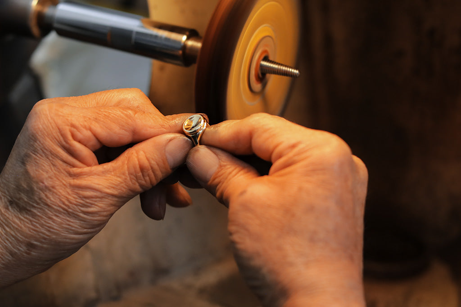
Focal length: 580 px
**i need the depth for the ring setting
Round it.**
40 cm

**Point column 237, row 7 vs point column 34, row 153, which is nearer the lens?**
Point column 34, row 153

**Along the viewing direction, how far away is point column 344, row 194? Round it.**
35 cm

